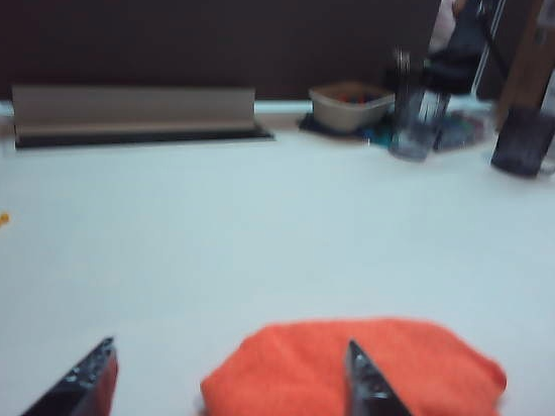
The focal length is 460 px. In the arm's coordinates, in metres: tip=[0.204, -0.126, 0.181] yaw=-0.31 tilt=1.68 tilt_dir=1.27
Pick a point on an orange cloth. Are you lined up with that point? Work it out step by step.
Orange cloth: pixel (287, 371)
Where the gripper would land if it went straight down: below the picture
Gap right in the picture ~ 0.030 m
Gap up in the picture ~ 0.156 m
Picture right, in the arm's axes = (cos(yaw), sin(yaw)) = (cos(-0.31), sin(-0.31)) = (0.952, -0.305)
Picture up, in the arm's axes = (-sin(yaw), cos(yaw)) = (0.305, 0.952)
Move = gap right * picture right + gap up * picture up = 0.030 * (0.952, -0.305) + 0.156 * (0.305, 0.952) = (0.076, 0.139) m
New position = tip + move = (0.204, -0.126) + (0.076, 0.139) = (0.280, 0.013) m
Distance to move = sqrt(0.076**2 + 0.139**2) = 0.158 m
Lined up (within 0.02 m)? 0.158 >= 0.02, so no
